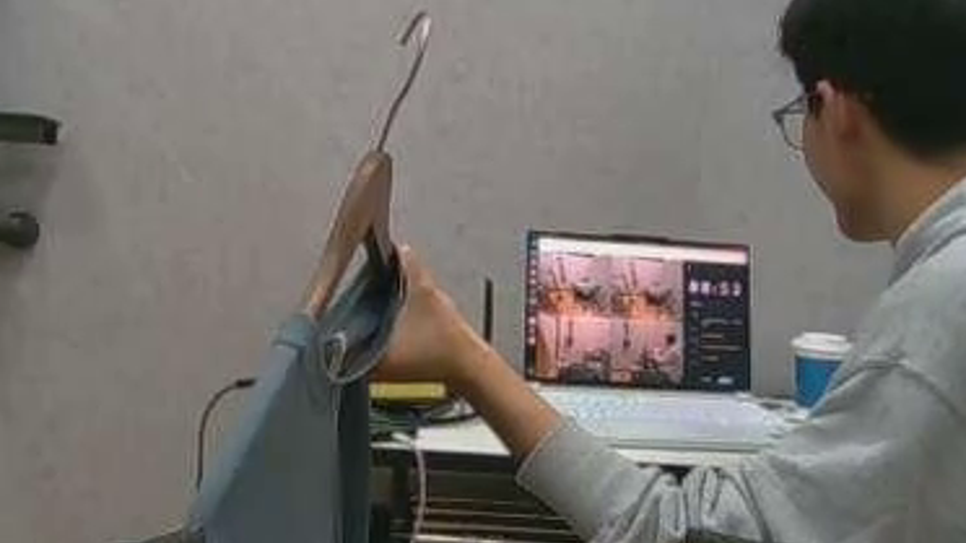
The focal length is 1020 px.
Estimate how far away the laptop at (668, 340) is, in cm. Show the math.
True size: about 34.3 cm
Opposite edges: (525, 336), (749, 343)
Size in pixels = sqrt((749 - 525)^2 + (343 - 336)^2) = 224 px
Distance = focal length * true size / size in pixels = 1020 * 34.3 / 224 = 156.2 cm
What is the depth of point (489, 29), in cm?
167.0
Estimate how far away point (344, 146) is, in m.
1.678
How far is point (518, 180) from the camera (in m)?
1.695
